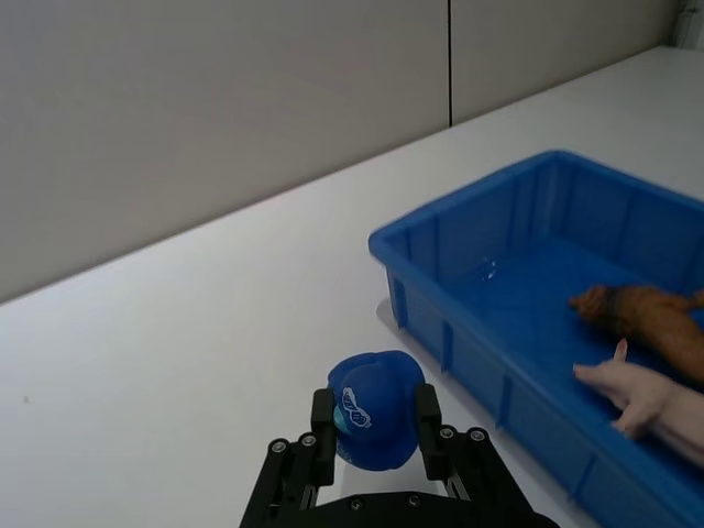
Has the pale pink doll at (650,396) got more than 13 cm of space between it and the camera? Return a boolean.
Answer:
true
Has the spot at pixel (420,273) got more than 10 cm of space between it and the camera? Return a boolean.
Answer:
true
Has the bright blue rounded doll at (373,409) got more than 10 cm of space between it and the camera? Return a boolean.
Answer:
true
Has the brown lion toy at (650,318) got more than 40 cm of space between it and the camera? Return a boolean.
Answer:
false
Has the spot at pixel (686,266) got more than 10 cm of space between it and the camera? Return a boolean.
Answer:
true
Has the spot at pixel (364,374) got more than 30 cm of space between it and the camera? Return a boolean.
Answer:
false
